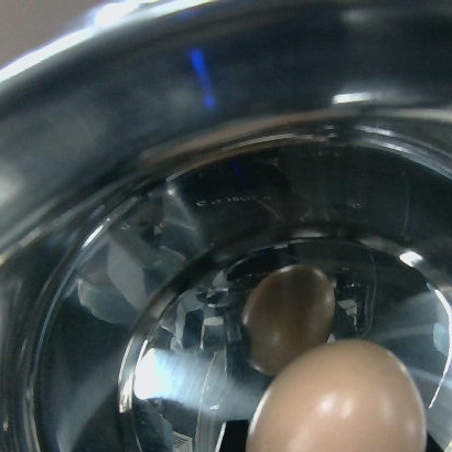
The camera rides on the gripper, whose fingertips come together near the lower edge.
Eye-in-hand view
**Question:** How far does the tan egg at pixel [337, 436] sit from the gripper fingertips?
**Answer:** I'd put it at 4.7 centimeters.

